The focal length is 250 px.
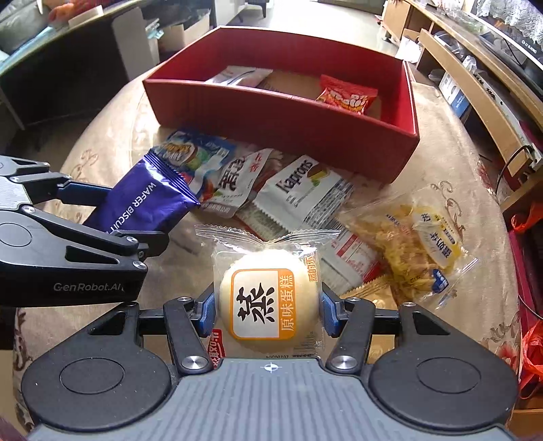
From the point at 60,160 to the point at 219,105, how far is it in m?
0.629

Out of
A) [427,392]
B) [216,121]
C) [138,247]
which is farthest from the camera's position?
[216,121]

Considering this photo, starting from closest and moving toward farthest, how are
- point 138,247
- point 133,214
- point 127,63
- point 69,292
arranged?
point 69,292 < point 138,247 < point 133,214 < point 127,63

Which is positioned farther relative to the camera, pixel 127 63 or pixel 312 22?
pixel 312 22

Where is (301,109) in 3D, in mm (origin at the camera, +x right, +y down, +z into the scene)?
(26, -100, 196)

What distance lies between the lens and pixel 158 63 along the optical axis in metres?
0.638

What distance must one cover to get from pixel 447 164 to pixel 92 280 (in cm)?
35.3

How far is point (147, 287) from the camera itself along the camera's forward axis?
0.190 metres

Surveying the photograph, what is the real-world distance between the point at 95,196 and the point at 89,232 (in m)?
0.090

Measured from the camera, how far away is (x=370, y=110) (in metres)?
0.285

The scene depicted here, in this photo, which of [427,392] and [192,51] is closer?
[427,392]

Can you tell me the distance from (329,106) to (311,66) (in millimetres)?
183

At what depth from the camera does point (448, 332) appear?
0.061 metres

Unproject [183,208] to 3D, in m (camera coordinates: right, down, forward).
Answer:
(-0.062, -0.015, 0.172)

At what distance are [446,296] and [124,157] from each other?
1.213 ft

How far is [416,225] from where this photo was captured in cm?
17.9

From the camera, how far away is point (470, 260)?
7.79 inches

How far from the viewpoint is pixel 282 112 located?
0.674 ft

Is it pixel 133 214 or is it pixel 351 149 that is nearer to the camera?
pixel 133 214

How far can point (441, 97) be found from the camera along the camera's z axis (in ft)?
1.060

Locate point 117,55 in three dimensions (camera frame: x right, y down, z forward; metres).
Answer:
(-0.328, -0.370, 0.368)

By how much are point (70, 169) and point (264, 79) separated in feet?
0.963

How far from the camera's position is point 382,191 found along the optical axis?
233 millimetres
